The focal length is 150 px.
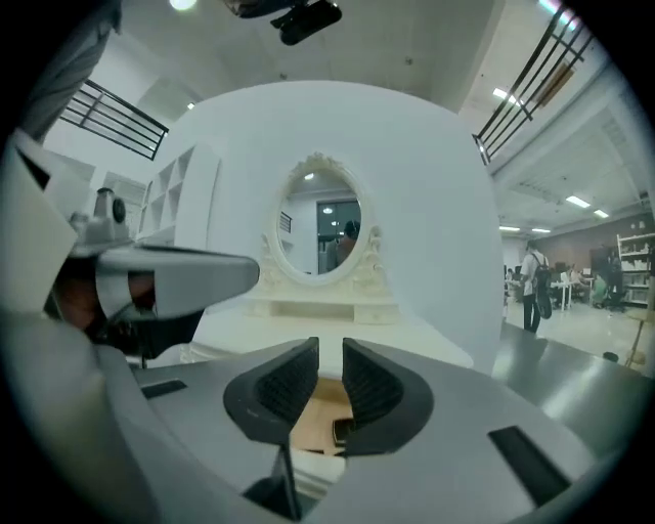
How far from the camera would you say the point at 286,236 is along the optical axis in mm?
827

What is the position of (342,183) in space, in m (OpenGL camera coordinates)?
(0.060, 0.423, -0.780)

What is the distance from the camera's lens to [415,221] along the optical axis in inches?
26.48

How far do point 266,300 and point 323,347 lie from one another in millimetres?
384

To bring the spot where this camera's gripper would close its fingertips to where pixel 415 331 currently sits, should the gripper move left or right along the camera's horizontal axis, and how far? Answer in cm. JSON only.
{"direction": "right", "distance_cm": 29.9}

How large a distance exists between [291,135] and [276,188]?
408mm

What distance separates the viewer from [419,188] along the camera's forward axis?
26.58 inches

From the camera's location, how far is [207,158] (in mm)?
842

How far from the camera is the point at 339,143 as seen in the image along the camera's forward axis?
764 mm

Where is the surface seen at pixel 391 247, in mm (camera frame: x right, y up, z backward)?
(280, 68, -687)

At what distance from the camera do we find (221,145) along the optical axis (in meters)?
0.97

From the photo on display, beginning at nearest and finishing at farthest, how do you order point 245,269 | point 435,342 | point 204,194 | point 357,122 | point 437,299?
point 245,269 → point 435,342 → point 437,299 → point 357,122 → point 204,194

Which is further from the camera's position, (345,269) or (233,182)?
(233,182)

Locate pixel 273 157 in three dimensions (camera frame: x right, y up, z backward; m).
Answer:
(-0.370, 0.675, -0.848)

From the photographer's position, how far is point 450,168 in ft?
2.12

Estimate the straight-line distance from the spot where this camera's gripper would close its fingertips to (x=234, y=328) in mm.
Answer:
563

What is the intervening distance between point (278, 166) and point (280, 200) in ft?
0.81

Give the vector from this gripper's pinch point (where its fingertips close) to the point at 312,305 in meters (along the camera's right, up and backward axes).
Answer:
(-0.073, -0.136, -0.544)

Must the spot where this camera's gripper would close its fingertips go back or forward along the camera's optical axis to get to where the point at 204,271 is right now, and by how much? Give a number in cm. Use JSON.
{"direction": "back", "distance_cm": 3.8}

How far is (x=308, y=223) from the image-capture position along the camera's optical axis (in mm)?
812

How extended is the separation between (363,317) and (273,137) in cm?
123.2

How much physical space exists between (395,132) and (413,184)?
14.55 inches

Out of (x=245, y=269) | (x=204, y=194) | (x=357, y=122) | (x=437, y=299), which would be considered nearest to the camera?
(x=245, y=269)

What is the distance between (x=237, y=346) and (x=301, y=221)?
0.65 metres

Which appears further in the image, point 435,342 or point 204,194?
point 204,194

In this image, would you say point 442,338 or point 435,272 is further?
point 435,272

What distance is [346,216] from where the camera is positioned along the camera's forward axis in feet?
2.53
